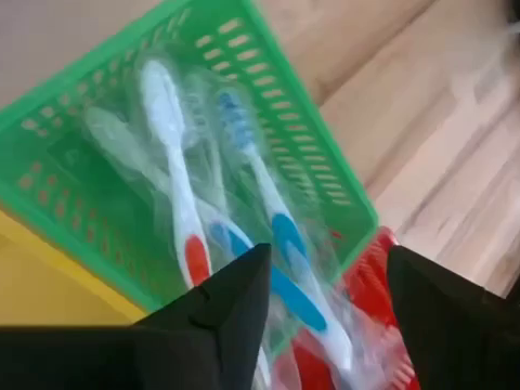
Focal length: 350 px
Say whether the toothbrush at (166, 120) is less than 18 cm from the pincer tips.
Yes
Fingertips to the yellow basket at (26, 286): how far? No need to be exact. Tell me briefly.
About 15 cm.
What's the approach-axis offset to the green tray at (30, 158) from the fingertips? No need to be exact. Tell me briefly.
Something like 4 cm.
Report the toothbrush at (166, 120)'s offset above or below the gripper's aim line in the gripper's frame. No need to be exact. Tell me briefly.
The gripper should go 4 cm up.
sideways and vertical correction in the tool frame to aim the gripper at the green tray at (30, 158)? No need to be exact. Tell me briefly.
Move 12 cm left and 2 cm up.
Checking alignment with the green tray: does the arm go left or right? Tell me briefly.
The answer is left.
